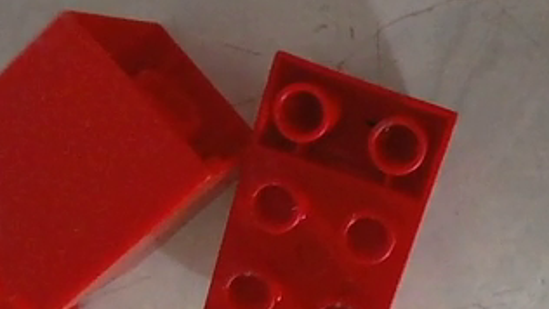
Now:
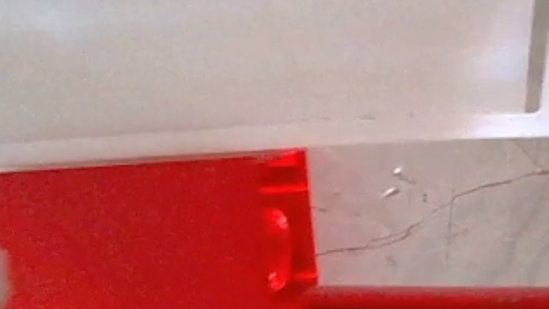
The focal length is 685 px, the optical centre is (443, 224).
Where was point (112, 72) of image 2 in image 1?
out of view
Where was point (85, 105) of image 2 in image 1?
out of view
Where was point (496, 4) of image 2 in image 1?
out of view
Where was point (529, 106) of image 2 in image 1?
out of view
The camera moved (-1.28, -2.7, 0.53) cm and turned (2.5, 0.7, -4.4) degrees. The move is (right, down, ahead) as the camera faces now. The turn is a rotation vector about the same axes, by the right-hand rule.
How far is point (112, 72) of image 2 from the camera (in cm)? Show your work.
In image 1: out of view, so can't triangulate
Depth ≈ 8.0 cm
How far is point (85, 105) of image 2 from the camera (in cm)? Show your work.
In image 1: out of view, so can't triangulate
Depth ≈ 8.3 cm
